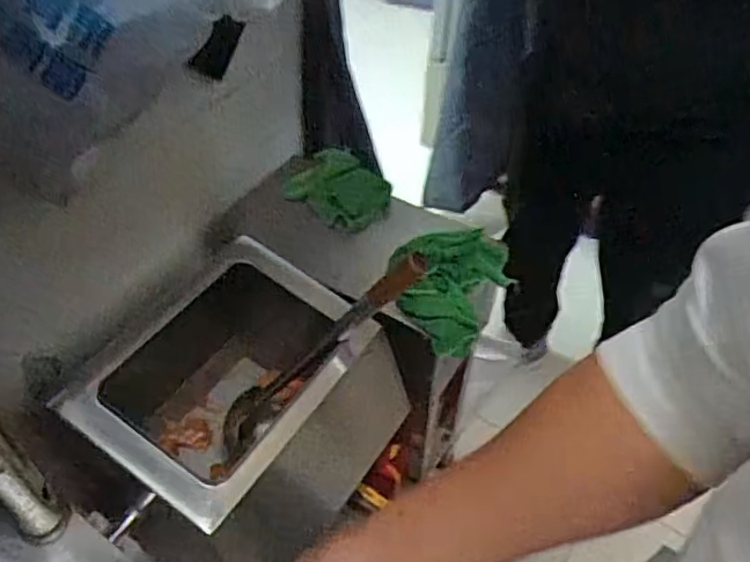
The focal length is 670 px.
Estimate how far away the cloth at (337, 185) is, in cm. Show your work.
Endpoints: (304, 166), (384, 216)
Physical size ≈ 14.9 cm
Apparent size = sqrt((384 - 304)^2 + (216 - 166)^2) = 94 px
Depth = focal length * physical size / apparent size = 670 * 14.9 / 94 = 106.2 cm
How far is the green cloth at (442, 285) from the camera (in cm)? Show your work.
Endpoints: (450, 231), (450, 356)
Physical size ≈ 17.6 cm
Apparent size = 356 - 231 = 125 px
Depth = focal length * physical size / apparent size = 670 * 17.6 / 125 = 94.3 cm
